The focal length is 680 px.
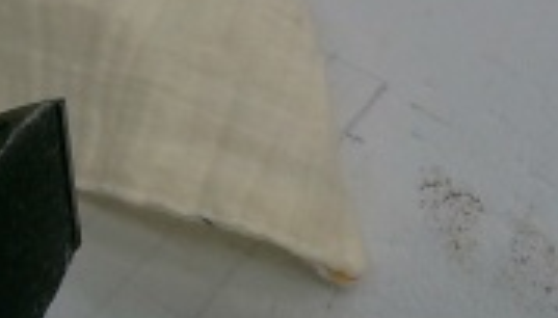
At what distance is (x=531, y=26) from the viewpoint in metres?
0.23

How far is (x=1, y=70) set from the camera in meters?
0.19

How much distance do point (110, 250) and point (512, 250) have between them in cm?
10.3

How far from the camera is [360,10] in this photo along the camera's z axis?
0.750 ft

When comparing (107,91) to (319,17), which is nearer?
(107,91)

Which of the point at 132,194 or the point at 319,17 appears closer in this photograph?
the point at 132,194

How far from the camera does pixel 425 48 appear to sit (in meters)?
0.22

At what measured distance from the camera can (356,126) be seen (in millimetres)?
200

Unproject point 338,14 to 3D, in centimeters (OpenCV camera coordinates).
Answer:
(2.0, -5.0, 22.8)

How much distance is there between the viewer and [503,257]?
176 mm

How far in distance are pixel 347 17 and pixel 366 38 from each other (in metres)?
0.01

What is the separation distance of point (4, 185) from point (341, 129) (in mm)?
131

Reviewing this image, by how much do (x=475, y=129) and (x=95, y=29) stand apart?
0.11 metres

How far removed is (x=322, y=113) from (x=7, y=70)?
9.0cm

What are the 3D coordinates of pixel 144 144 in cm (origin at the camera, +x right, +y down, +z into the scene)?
(-3.5, -0.4, 17.7)

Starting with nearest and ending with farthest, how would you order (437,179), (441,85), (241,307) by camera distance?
(241,307), (437,179), (441,85)

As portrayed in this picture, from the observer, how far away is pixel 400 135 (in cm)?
19.8

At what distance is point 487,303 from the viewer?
6.64 inches

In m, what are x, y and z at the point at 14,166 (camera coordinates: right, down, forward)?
(-0.032, 0.001, 0.081)

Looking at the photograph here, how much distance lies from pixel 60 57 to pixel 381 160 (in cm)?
9.3

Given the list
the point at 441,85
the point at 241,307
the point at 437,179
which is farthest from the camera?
the point at 441,85

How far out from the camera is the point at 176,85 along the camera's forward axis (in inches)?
6.97

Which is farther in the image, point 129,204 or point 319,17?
point 319,17
